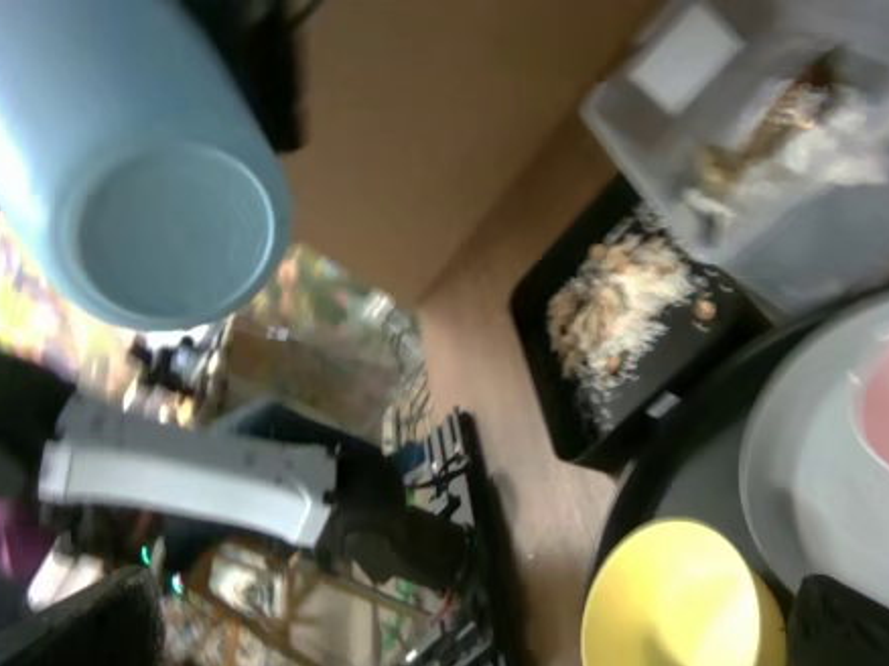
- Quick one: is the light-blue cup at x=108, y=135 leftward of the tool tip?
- yes
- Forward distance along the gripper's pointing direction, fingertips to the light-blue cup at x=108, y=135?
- 9.7cm
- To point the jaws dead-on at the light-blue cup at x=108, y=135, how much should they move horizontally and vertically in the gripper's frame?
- 9.0cm left and 5.6cm up
